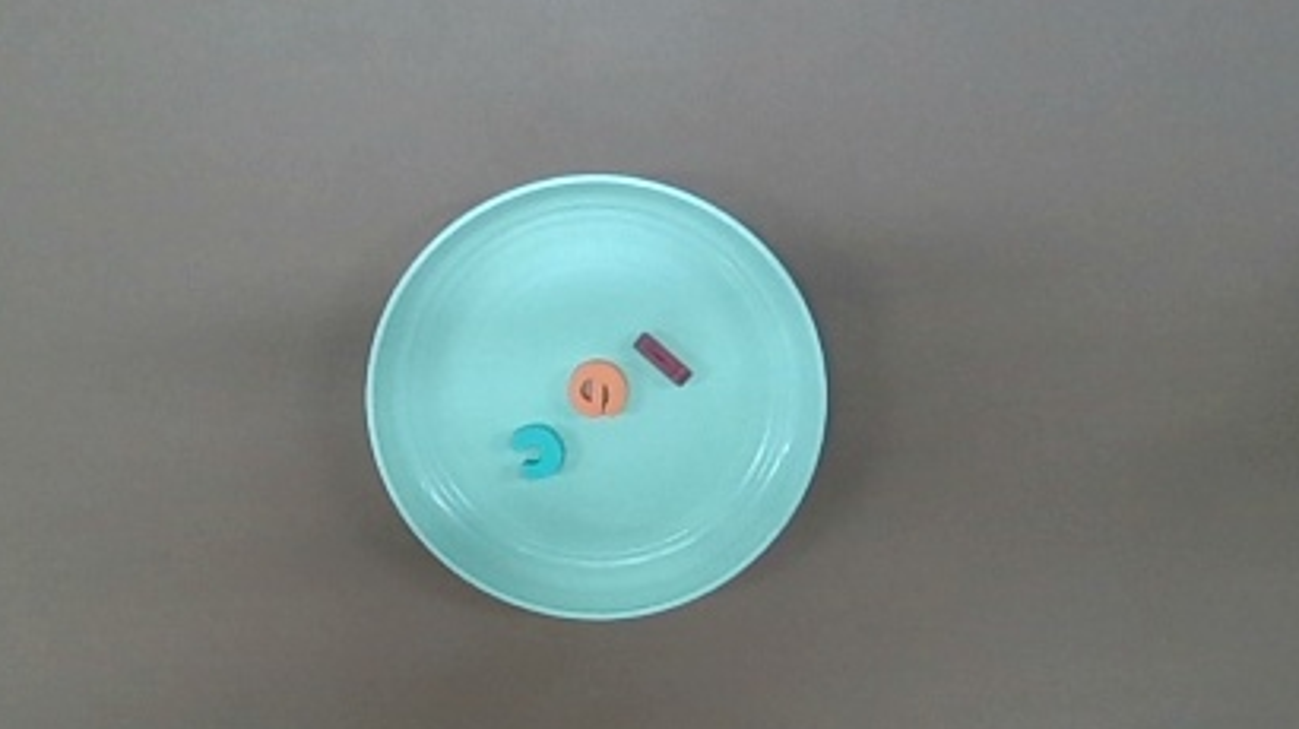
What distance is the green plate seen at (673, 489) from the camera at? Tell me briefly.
Around 558 millimeters.

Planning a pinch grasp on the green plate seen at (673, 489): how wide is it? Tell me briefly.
The green plate seen at (673, 489): about 196 millimeters.

